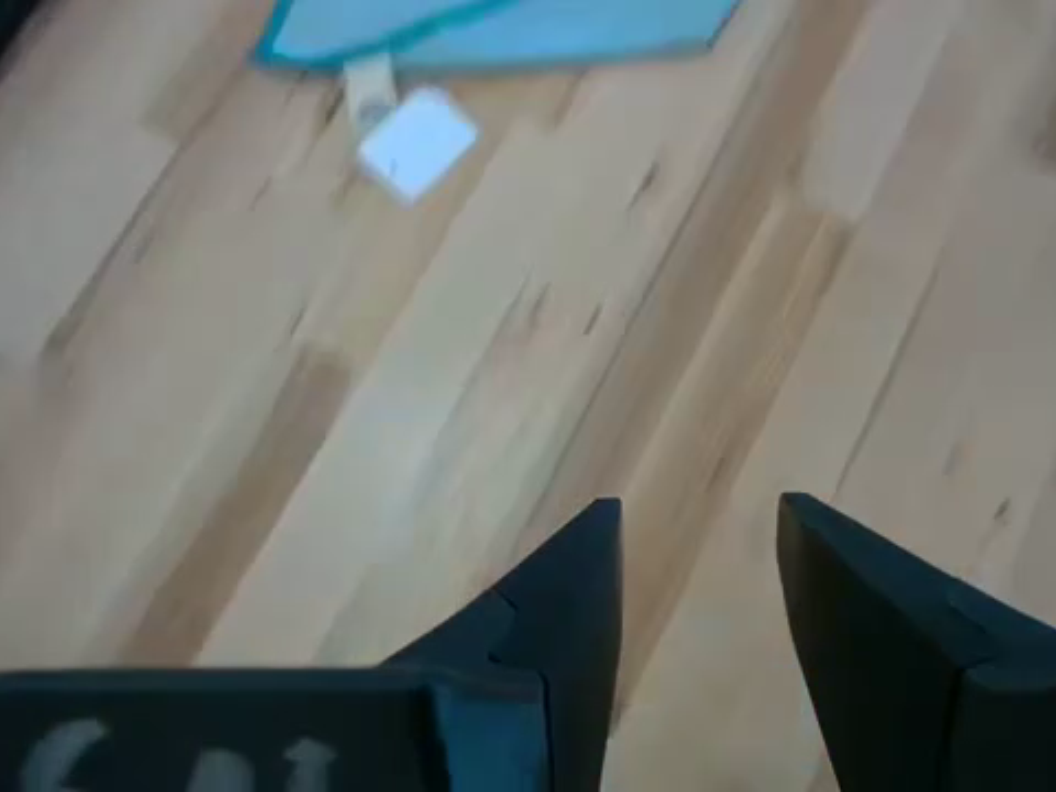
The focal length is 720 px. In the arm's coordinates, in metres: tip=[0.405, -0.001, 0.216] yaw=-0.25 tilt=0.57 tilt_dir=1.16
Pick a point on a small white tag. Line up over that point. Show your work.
Small white tag: at (421, 139)
Where the gripper would land: (608, 547)
Offset right in the image ≈ -0.093 m
Offset up in the image ≈ 0.194 m
Image right, in the arm's axes = (cos(yaw), sin(yaw)) = (cos(-0.25), sin(-0.25)) = (0.969, -0.247)
Image up, in the arm's axes = (-sin(yaw), cos(yaw)) = (0.247, 0.969)
Move = offset right · image right + offset up · image up = -0.093 · (0.969, -0.247) + 0.194 · (0.247, 0.969) = (-0.042, 0.211) m
Target = tip + move = (0.405, -0.001) + (-0.042, 0.211) = (0.363, 0.210) m
Distance to move = √((-0.042)² + 0.211²) = 0.215 m
Lined up to begin with (within 0.02 m)? 0.215 ≥ 0.02, so no
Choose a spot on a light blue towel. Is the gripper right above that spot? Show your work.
Light blue towel: at (441, 36)
Where the gripper would land: (608, 547)
Offset right in the image ≈ -0.086 m
Offset up in the image ≈ 0.248 m
Image right, in the arm's axes = (cos(yaw), sin(yaw)) = (cos(-0.25), sin(-0.25)) = (0.969, -0.247)
Image up, in the arm's axes = (-sin(yaw), cos(yaw)) = (0.247, 0.969)
Move = offset right · image right + offset up · image up = -0.086 · (0.969, -0.247) + 0.248 · (0.247, 0.969) = (-0.022, 0.262) m
Target = tip + move = (0.405, -0.001) + (-0.022, 0.262) = (0.383, 0.261) m
Distance to move = √((-0.022)² + 0.262²) = 0.263 m
Lined up (within 0.02 m)? 0.263 ≥ 0.02, so no
